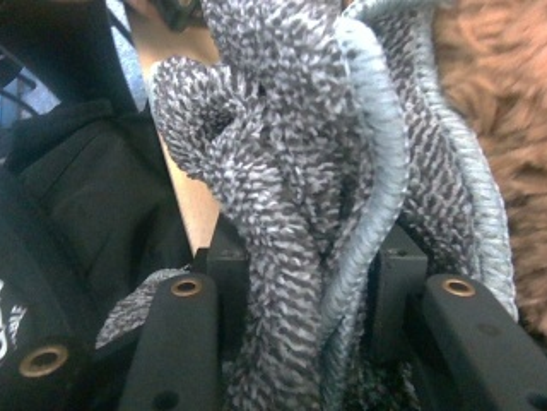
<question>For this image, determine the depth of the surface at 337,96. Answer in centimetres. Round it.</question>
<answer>7 centimetres</answer>
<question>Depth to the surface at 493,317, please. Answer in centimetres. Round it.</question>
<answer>6 centimetres</answer>
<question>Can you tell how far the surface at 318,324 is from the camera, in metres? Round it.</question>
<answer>0.08 metres</answer>
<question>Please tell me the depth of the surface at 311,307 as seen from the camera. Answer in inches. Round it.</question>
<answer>3 inches</answer>
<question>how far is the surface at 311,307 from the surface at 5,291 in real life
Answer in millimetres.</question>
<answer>150 millimetres</answer>
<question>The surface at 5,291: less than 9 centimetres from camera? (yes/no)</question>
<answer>No</answer>
